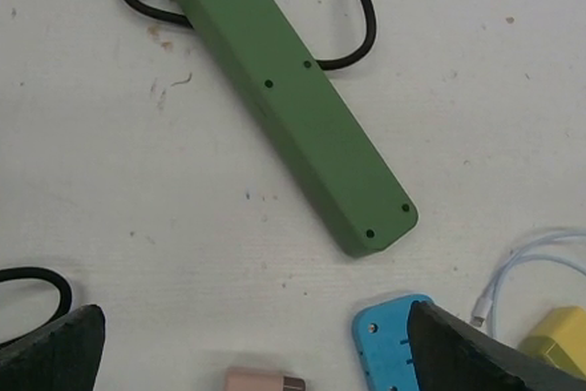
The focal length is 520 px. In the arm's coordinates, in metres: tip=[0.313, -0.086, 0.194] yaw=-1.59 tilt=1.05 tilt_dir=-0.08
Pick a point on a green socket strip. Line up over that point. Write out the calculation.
Green socket strip: at (326, 148)
Where the gripper would land: (235, 323)
Offset right in the picture ≈ 0.052 m
Offset up in the picture ≈ 0.105 m
Picture right, in the arm's axes = (cos(yaw), sin(yaw)) = (cos(-1.59), sin(-1.59)) = (-0.019, -1.000)
Picture up, in the arm's axes = (-sin(yaw), cos(yaw)) = (1.000, -0.019)
Move = offset right × picture right + offset up × picture up = 0.052 × (-0.019, -1.000) + 0.105 × (1.000, -0.019) = (0.104, -0.054) m
Target = tip + move = (0.313, -0.086) + (0.104, -0.054) = (0.417, -0.140) m
Length of the move = √(0.104² + (-0.054)²) = 0.117 m
Lined up before moving (within 0.02 m)? 0.117 ≥ 0.02, so no
